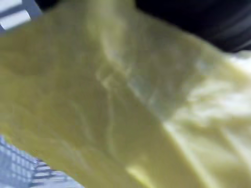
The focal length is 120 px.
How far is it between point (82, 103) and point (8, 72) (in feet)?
0.284

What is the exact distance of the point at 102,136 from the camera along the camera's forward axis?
0.130 meters

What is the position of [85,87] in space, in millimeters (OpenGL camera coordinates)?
(-50, 12, -136)

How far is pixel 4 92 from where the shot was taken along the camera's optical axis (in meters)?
0.129

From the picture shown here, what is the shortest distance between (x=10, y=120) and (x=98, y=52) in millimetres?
125

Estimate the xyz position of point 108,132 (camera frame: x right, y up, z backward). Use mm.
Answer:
(-21, -38, -129)

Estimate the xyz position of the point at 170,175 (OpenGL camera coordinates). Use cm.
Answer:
(4.5, -8.4, -12.8)

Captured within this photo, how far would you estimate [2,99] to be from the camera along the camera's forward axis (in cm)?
12.9

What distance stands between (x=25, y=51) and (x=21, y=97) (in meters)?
0.052

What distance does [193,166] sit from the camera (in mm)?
126

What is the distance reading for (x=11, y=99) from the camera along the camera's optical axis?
0.131 metres

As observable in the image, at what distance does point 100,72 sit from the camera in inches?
5.47

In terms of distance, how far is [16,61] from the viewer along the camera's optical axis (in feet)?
0.429

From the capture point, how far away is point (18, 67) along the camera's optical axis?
0.131m

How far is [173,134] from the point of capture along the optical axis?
0.132 metres

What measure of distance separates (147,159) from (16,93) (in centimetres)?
16.4

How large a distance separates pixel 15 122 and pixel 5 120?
0.037ft

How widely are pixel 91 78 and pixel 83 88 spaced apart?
0.016 metres
